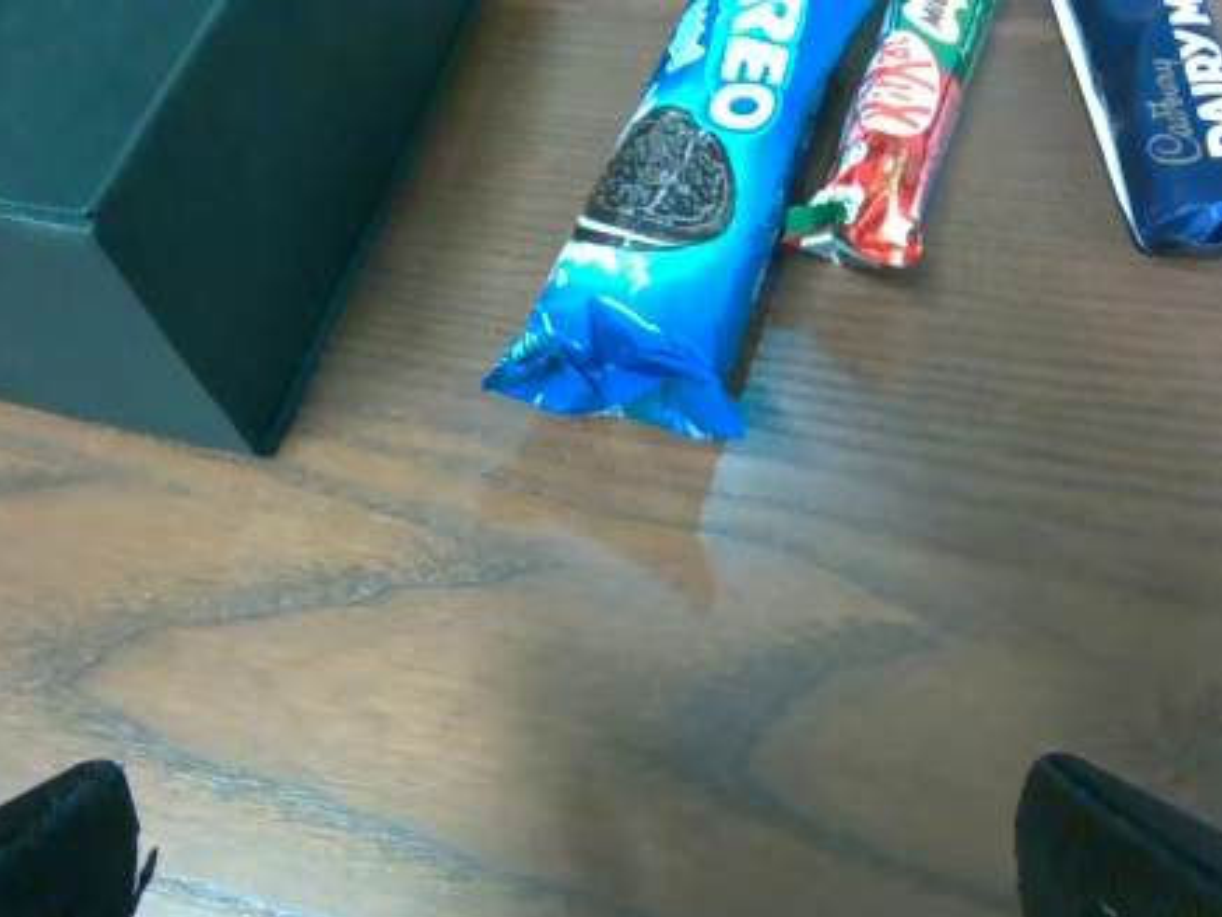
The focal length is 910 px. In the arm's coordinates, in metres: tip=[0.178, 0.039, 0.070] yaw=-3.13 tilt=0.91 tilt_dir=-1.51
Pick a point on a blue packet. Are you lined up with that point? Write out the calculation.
Blue packet: at (1195, 180)
Going straight down, the gripper lands at: (588, 890)
Error right in the picture ≈ 0.144 m
Error up in the picture ≈ 0.151 m
Picture right, in the arm's axes = (cos(yaw), sin(yaw)) = (cos(-3.13), sin(-3.13)) = (-1.000, -0.012)
Picture up, in the arm's axes = (-sin(yaw), cos(yaw)) = (0.012, -1.000)
Move = error right × picture right + error up × picture up = 0.144 × (-1.000, -0.012) + 0.151 × (0.012, -1.000) = (-0.142, -0.153) m
Target = tip + move = (0.178, 0.039) + (-0.142, -0.153) = (0.036, -0.114) m
Length of the move = √((-0.142)² + (-0.153)²) = 0.209 m
Lined up (within 0.02 m)? 0.209 ≥ 0.02, so no
